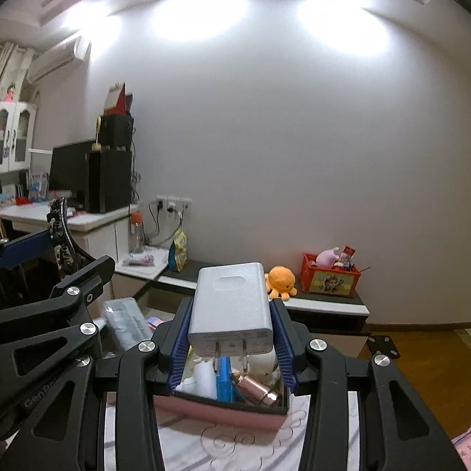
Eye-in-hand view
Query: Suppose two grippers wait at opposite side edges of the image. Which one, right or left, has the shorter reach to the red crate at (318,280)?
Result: right
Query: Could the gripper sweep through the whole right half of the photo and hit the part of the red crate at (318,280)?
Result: yes
